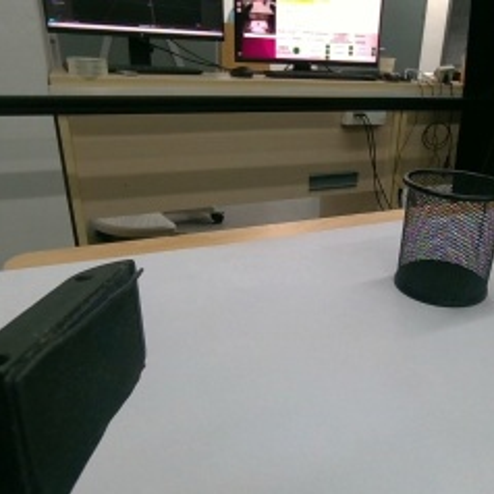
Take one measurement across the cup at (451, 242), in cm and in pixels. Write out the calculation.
Actual size ~ 12.7 cm
Endpoints: (444, 306), (459, 170)
Size in the image = sqrt((459 - 444)**2 + (306 - 170)**2) = 137 px
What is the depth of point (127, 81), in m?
1.261
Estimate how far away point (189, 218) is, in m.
2.251
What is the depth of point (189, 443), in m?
0.237
